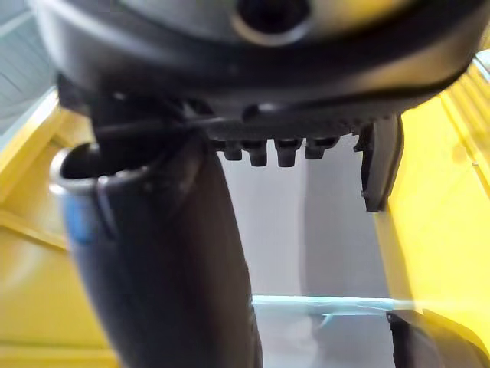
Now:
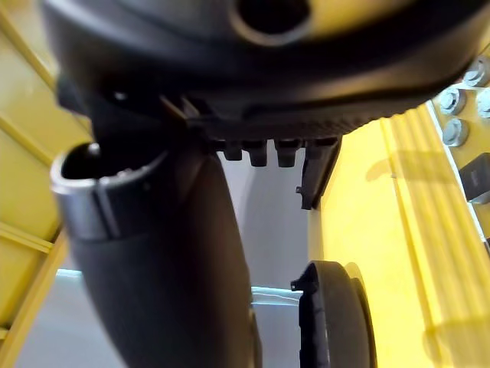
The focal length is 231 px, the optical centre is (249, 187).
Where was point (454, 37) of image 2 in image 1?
on the gripper
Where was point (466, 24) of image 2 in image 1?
on the gripper
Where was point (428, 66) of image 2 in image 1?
on the gripper
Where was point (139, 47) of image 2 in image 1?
on the gripper
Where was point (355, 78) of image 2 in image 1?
on the gripper
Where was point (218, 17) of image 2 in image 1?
on the gripper
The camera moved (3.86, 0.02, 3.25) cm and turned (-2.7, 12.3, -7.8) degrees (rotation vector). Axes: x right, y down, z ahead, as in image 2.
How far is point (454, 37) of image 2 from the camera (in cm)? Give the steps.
Same point in image 1: it moves with the camera, so can't triangulate
Depth by eye ≈ 4.6 cm
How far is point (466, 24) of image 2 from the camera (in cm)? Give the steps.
Same point in image 1: it moves with the camera, so can't triangulate
Depth by eye ≈ 4.4 cm
